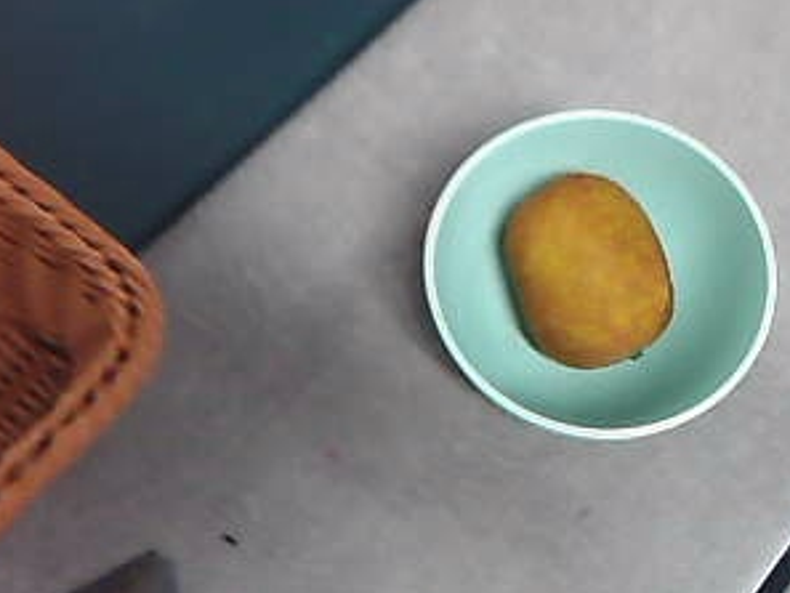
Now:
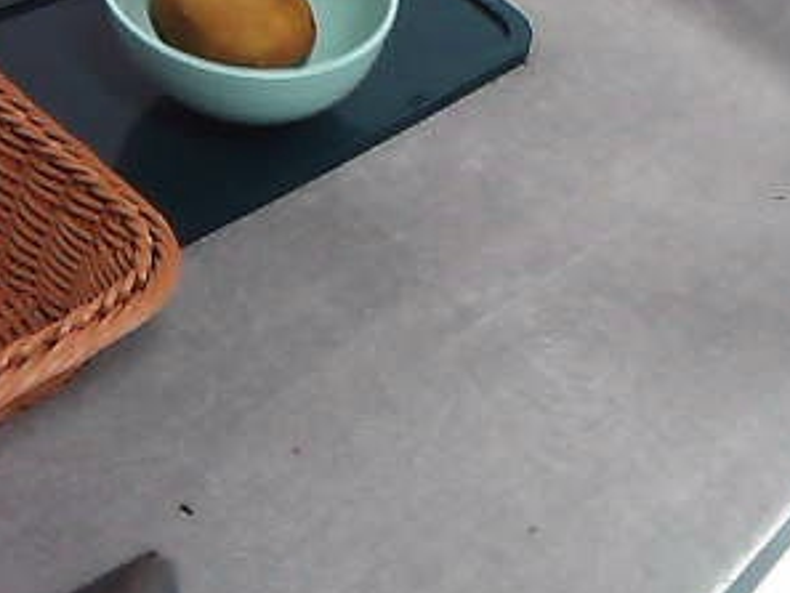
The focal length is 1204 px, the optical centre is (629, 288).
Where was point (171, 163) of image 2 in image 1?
[149, 112]
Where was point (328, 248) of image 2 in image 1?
[336, 195]
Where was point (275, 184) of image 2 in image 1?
[267, 120]
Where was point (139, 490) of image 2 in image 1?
[179, 526]
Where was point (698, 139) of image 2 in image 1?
out of view
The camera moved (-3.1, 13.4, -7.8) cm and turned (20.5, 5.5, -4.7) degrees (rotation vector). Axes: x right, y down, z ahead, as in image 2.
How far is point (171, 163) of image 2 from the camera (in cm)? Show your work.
Same point in image 1: (149, 112)
Lens distortion: small
Without the rotation = (149, 112) rotated by (-20.5, -5.5, 4.7) degrees = (4, 503)
Parallax in y = 503 - 163 = 340 px
Pixels from centre = 503 - 288 = 215 px
Depth = (focal length * move down - pixels from centre * move ahead) / parallax = (1204 * 13.4 - 215 * (-7.8)) / 340 = (16133.6 - (-1677)) / 340 = 17810.6 / 340 = 52.4 cm
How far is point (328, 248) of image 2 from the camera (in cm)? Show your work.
Same point in image 1: (336, 195)
Lens distortion: small
Without the rotation = (336, 195) rotated by (-20.5, -5.5, 4.7) degrees = (187, 608)
Parallax in y = 608 - 248 = 360 px
Pixels from centre = 608 - 288 = 320 px
Depth = (focal length * move down - pixels from centre * move ahead) / parallax = (1204 * 13.4 - 320 * (-7.8)) / 360 = (16133.6 - (-2496)) / 360 = 18629.6 / 360 = 51.7 cm
